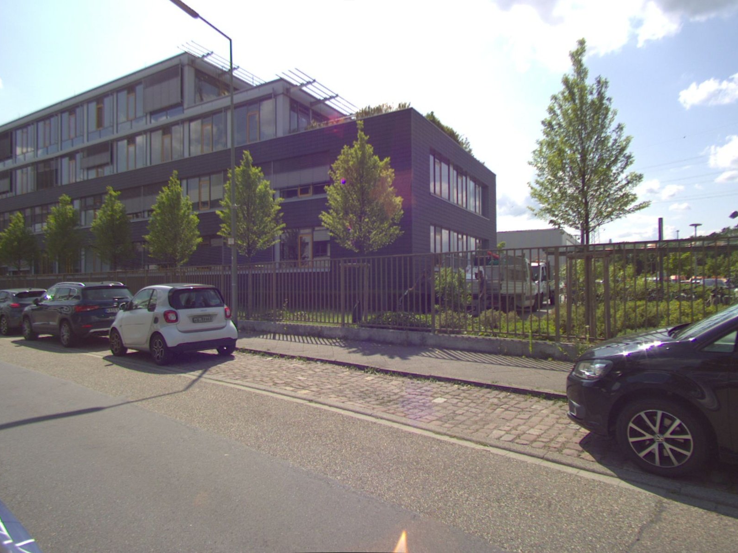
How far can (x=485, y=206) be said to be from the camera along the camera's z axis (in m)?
33.6

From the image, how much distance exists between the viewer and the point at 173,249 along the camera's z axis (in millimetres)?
18336

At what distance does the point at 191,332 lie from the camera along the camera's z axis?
8.96m

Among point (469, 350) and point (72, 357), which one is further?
point (72, 357)

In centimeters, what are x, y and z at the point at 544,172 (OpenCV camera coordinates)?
(359, -209, 960)

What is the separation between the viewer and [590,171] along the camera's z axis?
343 inches

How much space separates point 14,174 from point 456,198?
41.0 m

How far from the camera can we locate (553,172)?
9.76 meters

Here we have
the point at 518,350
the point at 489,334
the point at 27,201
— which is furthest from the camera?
the point at 27,201

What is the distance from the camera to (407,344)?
9.83 meters

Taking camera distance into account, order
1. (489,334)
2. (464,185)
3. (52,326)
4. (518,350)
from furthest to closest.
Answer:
(464,185)
(52,326)
(489,334)
(518,350)

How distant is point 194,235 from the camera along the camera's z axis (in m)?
18.6

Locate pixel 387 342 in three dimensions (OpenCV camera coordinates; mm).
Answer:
(396, 1406, 10124)

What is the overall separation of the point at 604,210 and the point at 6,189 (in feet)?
168

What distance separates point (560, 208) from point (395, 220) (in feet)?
14.6

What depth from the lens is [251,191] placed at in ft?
51.1

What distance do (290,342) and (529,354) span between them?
547 cm

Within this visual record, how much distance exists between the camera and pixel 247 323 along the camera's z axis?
1316 cm

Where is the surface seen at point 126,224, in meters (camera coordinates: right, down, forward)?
(-11.77, -2.45, 21.88)

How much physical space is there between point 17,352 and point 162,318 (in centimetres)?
496

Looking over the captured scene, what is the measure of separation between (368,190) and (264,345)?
15.4 feet

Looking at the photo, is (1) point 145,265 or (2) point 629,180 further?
(1) point 145,265

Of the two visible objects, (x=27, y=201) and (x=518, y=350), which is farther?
(x=27, y=201)
